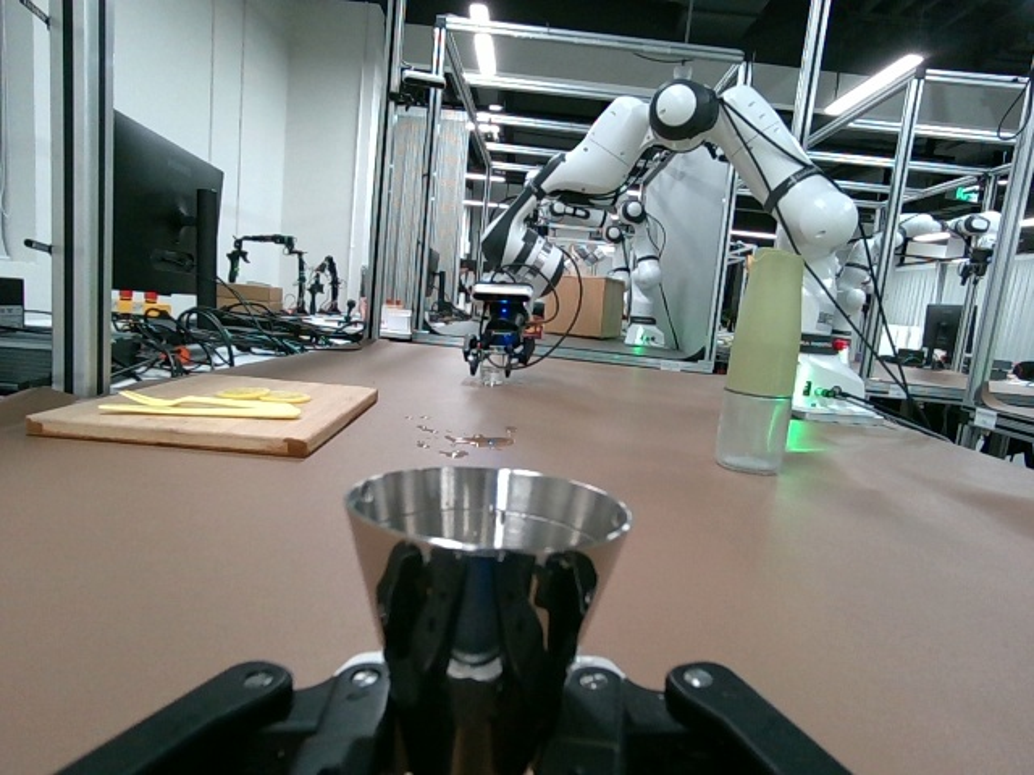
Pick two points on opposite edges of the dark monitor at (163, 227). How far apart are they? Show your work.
Physical span ≈ 32.0 cm
Opposite edges: (160, 293), (168, 140)
Apparent span = √((168 − 160)² + (293 − 140)²) = 153 px
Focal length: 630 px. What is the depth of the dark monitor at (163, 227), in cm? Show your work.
Depth = focal length × physical span ÷ apparent span = 630 × 32.0 ÷ 153 = 131.8 cm
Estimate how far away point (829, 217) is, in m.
0.99
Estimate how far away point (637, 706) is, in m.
0.11
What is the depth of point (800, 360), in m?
1.12
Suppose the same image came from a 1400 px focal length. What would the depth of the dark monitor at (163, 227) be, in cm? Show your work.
Depth = focal length × physical span ÷ apparent span = 1400 × 32.0 ÷ 153 = 292.8 cm
